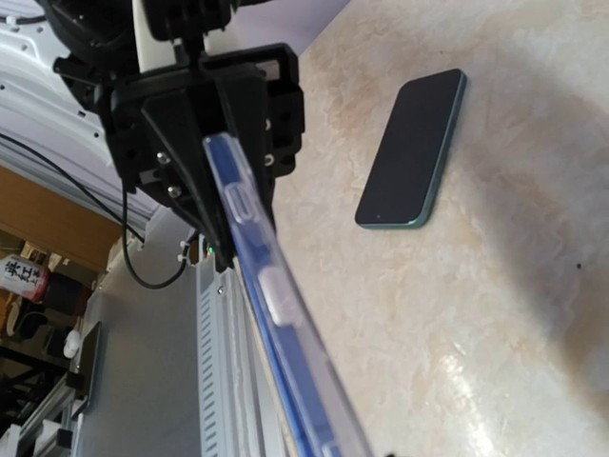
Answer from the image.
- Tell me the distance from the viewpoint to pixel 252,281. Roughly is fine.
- ~12 centimeters
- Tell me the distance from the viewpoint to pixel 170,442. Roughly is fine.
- ~48 centimeters
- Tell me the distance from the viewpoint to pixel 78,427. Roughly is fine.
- ~70 centimeters
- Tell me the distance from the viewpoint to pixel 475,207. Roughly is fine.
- ~32 centimeters
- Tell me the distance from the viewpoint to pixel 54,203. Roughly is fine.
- ~152 centimeters
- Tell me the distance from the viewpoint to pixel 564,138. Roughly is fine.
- ~28 centimeters
